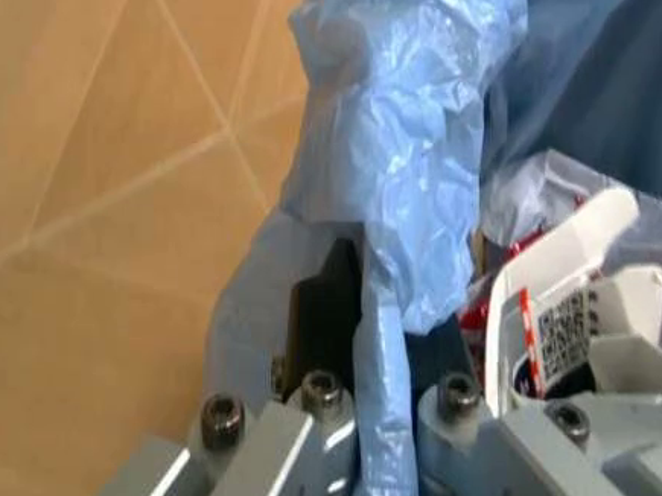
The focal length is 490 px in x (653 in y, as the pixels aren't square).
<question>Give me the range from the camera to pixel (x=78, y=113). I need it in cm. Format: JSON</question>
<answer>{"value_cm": 48.8}</answer>
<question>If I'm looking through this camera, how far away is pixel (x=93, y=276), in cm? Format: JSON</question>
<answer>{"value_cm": 43.2}</answer>
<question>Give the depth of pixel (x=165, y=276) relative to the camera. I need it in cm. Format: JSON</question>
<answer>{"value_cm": 44.5}</answer>
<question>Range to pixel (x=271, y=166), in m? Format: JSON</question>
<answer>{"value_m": 0.509}</answer>
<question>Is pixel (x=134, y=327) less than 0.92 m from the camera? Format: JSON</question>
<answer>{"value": true}</answer>
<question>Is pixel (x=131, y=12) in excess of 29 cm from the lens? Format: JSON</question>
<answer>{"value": true}</answer>
